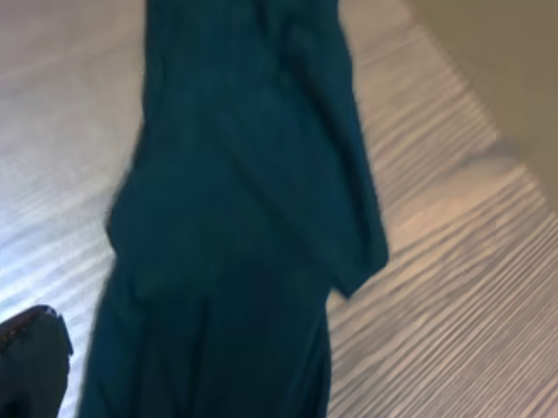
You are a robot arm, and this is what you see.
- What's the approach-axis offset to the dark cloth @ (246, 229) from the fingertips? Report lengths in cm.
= 22.6
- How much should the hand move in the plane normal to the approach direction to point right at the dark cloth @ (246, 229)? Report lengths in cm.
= 5.2 left; 13.2 down
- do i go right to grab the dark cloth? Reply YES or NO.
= NO
